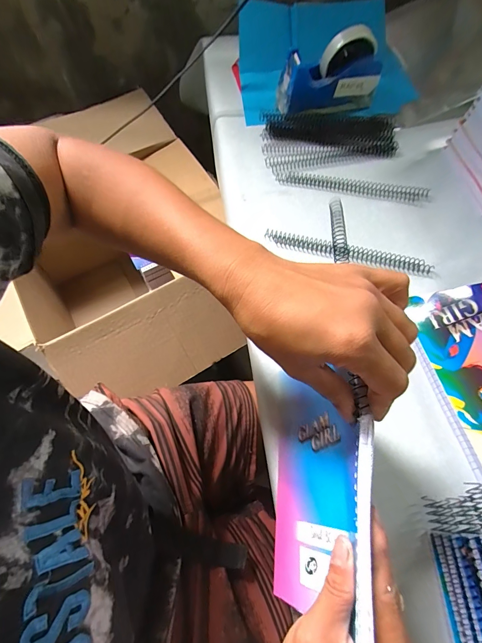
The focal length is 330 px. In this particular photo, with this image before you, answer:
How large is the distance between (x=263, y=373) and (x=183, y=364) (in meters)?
0.247

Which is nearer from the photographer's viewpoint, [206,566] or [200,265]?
[200,265]

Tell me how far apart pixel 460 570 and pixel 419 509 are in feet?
0.170

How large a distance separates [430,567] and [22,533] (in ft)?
1.058

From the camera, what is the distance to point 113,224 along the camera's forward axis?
0.242m

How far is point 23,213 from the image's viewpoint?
21.5cm

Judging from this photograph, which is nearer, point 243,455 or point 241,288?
point 241,288

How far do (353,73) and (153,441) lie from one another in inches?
24.94

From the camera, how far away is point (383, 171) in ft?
1.690

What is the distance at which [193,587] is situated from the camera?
0.366 m

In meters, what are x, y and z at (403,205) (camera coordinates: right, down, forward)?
(0.242, -0.171, 0.488)

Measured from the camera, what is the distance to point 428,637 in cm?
26.7

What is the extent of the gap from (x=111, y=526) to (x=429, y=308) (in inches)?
15.37

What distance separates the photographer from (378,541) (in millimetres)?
183

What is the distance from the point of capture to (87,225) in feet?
0.867

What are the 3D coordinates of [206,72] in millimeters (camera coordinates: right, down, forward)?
(-71, -515, 681)

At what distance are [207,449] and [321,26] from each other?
29.12 inches

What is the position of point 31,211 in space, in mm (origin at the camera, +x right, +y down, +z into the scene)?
(-140, -74, 220)

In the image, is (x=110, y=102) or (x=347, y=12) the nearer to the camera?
(x=347, y=12)

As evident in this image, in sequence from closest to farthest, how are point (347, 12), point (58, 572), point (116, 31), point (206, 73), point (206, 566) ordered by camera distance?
point (58, 572)
point (206, 566)
point (347, 12)
point (206, 73)
point (116, 31)

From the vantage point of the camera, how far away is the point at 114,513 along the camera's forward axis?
26.5cm

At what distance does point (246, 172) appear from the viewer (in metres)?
0.518

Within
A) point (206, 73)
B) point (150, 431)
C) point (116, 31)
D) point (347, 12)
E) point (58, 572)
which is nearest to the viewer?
point (58, 572)
